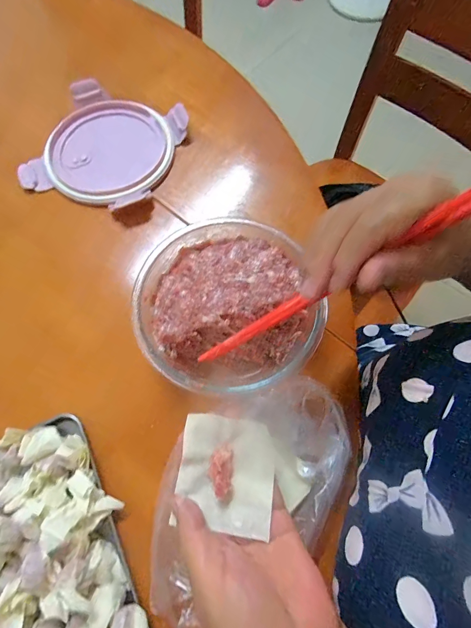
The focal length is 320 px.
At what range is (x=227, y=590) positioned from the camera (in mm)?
181

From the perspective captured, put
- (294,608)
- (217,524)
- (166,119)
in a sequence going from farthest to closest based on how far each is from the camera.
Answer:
(166,119) → (217,524) → (294,608)

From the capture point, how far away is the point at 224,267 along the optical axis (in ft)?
0.993

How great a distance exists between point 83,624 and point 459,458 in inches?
11.74

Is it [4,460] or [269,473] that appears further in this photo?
[4,460]

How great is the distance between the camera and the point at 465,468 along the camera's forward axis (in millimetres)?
199

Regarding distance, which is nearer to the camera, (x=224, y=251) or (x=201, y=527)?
(x=201, y=527)

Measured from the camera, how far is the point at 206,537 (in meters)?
0.203

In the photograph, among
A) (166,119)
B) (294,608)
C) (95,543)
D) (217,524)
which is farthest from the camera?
(166,119)

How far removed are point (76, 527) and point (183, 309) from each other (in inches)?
7.75

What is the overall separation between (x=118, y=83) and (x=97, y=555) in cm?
59.4

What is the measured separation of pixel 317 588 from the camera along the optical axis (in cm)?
19.5

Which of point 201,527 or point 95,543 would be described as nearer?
point 201,527

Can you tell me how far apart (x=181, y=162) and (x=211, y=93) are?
0.117 m

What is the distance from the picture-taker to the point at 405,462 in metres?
0.228

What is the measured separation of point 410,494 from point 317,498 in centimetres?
7.6

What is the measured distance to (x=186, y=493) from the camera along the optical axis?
0.745 feet

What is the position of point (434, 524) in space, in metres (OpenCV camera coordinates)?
(0.122, 0.129, 0.197)

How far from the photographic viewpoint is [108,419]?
1.771 ft

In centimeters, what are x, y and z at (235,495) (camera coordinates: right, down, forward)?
(0.0, 12.9, 22.8)

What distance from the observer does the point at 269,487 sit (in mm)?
232

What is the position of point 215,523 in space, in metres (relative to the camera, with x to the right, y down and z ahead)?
(-0.014, 0.144, 0.219)

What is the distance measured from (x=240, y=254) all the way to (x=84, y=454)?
0.233 metres
